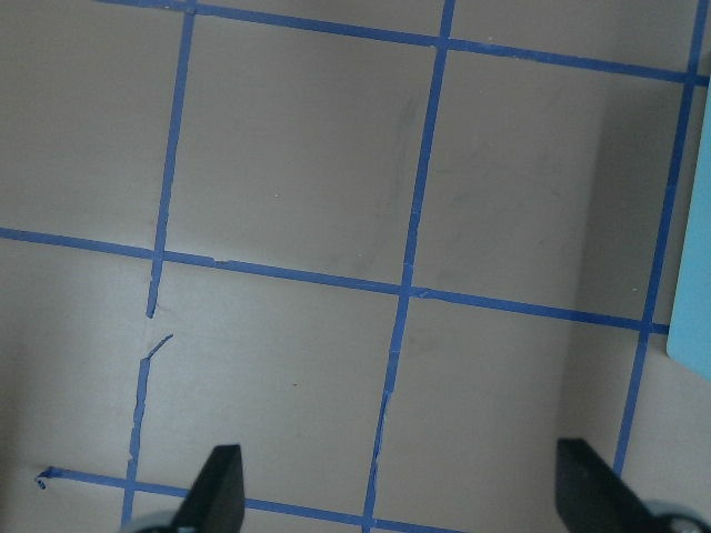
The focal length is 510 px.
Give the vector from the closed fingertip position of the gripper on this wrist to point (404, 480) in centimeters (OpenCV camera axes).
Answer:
(3.3, 16.1, 36.3)

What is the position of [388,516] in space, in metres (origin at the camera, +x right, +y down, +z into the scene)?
(0.027, 0.260, 0.525)

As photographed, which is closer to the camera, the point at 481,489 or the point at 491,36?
the point at 491,36

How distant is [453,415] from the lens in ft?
1.694

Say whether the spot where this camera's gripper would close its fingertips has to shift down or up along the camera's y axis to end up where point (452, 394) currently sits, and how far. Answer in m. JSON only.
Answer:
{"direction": "down", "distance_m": 0.072}

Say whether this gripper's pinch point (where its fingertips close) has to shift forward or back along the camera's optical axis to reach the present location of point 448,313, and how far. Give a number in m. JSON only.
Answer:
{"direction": "forward", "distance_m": 0.349}

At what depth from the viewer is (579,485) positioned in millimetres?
130

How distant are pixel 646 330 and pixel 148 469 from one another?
521 mm

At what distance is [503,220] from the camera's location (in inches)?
19.73

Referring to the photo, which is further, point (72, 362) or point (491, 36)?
point (72, 362)

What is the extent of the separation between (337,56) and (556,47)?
0.209m

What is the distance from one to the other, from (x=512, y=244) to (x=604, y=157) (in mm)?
121

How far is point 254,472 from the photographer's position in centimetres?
52.5

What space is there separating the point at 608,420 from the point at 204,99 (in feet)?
1.672

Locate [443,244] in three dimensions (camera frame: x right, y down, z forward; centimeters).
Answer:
(8.0, -1.8, 50.4)

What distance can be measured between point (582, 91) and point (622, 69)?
43 mm

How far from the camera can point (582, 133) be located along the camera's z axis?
1.619 feet

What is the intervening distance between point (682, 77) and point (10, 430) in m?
0.757

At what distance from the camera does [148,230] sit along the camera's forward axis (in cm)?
50.9

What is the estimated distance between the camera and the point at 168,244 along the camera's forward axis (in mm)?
510

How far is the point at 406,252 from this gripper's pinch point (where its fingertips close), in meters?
0.354

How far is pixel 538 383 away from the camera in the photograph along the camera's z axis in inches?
20.16

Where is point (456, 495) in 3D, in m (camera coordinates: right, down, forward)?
(0.095, 0.237, 0.522)

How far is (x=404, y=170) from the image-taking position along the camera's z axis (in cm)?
50.0
